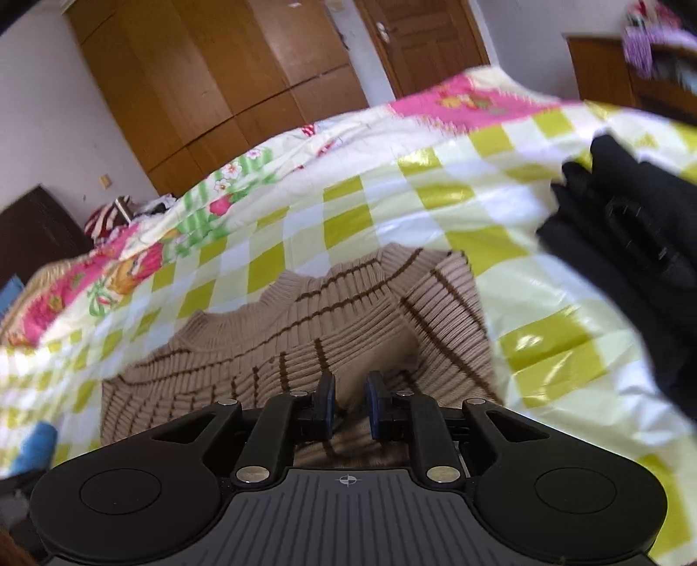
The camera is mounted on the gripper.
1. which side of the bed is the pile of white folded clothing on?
Right side, but it's black, not white.
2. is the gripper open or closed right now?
It's mostly closed, with just a narrow gap between the fingertips.
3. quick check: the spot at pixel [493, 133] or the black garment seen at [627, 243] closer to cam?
black garment seen at [627, 243]
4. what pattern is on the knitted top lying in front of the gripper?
Dark brown stripes on ribbed knit.
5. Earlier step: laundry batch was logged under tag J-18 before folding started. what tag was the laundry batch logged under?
The laundry batch was logged under tag J-18.
